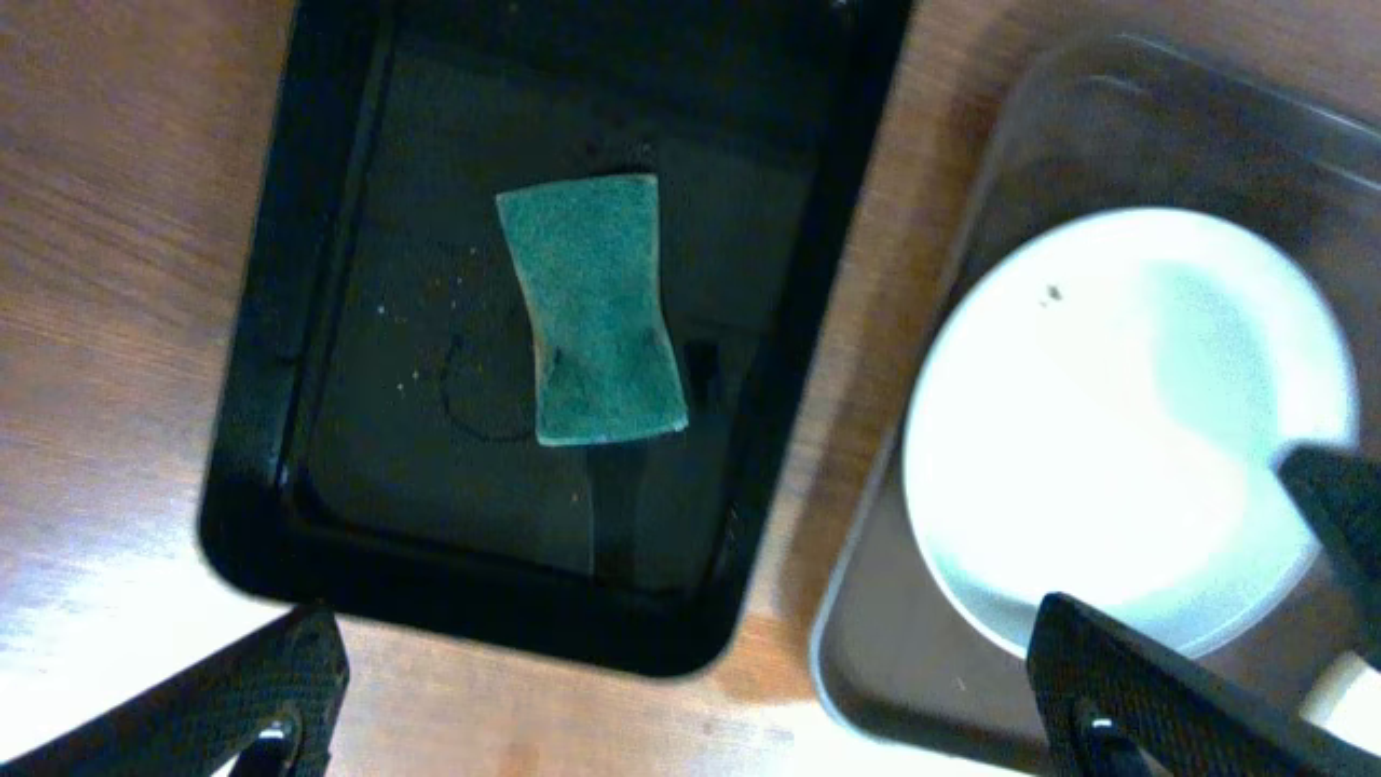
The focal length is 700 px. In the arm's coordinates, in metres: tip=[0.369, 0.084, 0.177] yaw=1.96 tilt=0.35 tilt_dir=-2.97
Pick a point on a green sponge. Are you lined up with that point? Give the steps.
Green sponge: pixel (577, 223)
Where the gripper would land: (654, 436)
Offset right in the image ≈ -0.027 m
Offset up in the image ≈ 0.074 m
Image right, in the arm's axes = (cos(yaw), sin(yaw)) = (cos(1.96), sin(1.96)) = (-0.379, 0.925)
Image up, in the arm's axes = (-sin(yaw), cos(yaw)) = (-0.925, -0.379)
Move = offset right × image right + offset up × image up = -0.027 × (-0.379, 0.925) + 0.074 × (-0.925, -0.379) = (-0.058, -0.053) m
Goal = tip + move = (0.369, 0.084) + (-0.058, -0.053) = (0.311, 0.031) m
Distance to move = √((-0.058)² + (-0.053)²) = 0.079 m
Lined up (within 0.02 m)? 0.079 ≥ 0.02, so no
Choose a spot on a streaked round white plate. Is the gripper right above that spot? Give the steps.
Streaked round white plate: pixel (1138, 363)
Where the gripper would land: (654, 436)
Offset right in the image ≈ 0.203 m
Offset up in the image ≈ 0.025 m
Image right, in the arm's axes = (cos(yaw), sin(yaw)) = (cos(1.96), sin(1.96)) = (-0.379, 0.925)
Image up, in the arm's axes = (-sin(yaw), cos(yaw)) = (-0.925, -0.379)
Move = offset right × image right + offset up × image up = 0.203 × (-0.379, 0.925) + 0.025 × (-0.925, -0.379) = (-0.100, 0.178) m
Goal = tip + move = (0.369, 0.084) + (-0.100, 0.178) = (0.269, 0.262) m
Distance to move = √((-0.100)² + 0.178²) = 0.204 m
Lined up (within 0.02 m)? 0.204 ≥ 0.02, so no
